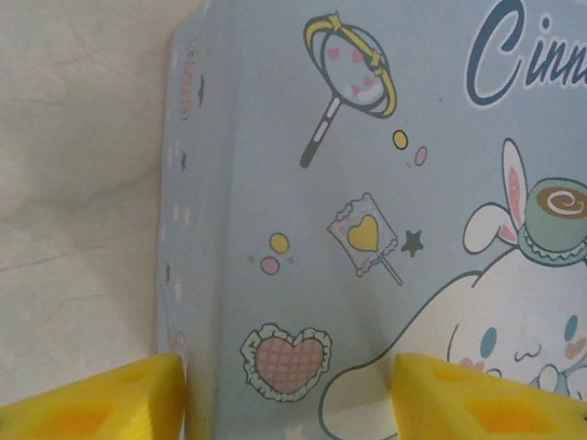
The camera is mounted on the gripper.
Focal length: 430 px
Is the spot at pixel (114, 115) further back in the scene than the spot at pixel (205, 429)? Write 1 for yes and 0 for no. 1
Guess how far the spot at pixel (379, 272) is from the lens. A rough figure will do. It's 3 inches away.
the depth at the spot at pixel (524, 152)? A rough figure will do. Maybe 4 inches.
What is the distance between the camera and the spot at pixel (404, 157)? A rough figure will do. Somewhere near 3 inches.
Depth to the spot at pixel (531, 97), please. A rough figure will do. Roughly 4 inches.
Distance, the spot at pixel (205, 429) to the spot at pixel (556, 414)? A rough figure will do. My estimate is 2 inches.
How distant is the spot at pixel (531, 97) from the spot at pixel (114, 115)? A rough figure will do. Roughly 4 inches.
